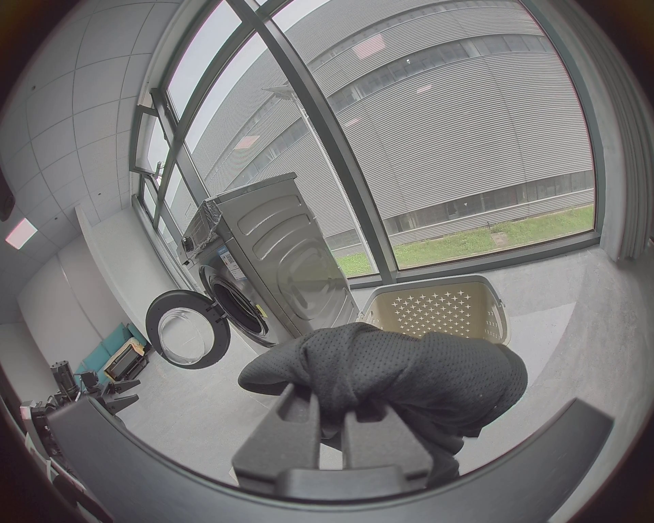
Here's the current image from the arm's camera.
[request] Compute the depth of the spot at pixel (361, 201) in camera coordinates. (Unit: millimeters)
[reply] About 855 mm.
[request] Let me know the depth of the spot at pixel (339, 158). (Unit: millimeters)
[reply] Estimated at 781 mm.
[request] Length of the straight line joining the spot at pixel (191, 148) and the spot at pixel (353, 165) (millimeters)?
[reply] About 1756 mm apart.
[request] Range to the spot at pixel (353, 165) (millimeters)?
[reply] Roughly 835 mm.
